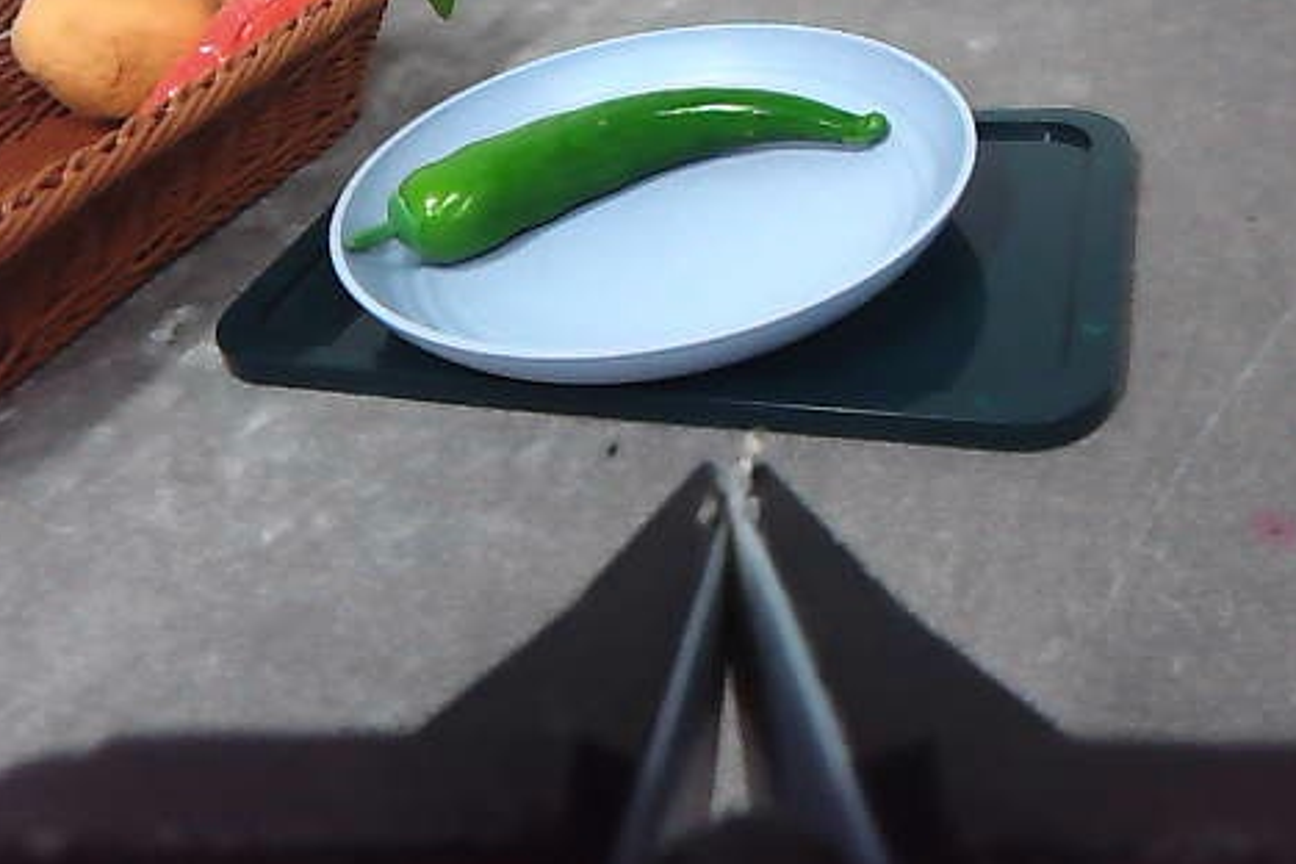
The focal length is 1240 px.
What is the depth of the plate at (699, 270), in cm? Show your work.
Physical size ≈ 18.8 cm
Edge pixels: (336, 269), (974, 141)
Size in the image = √((974 - 336)² + (269 - 141)²) = 651 px
Distance from the camera = focal length × physical size / size in the image = 1240 × 18.8 / 651 = 35.8 cm
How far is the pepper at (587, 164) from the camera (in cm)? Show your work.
Physical size ≈ 14.8 cm
Edge pixels: (376, 224), (816, 100)
Size in the image = √((816 - 376)² + (224 - 100)²) = 457 px
Distance from the camera = focal length × physical size / size in the image = 1240 × 14.8 / 457 = 40.2 cm
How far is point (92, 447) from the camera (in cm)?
35.4
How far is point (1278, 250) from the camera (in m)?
0.352
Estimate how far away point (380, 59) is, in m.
0.564
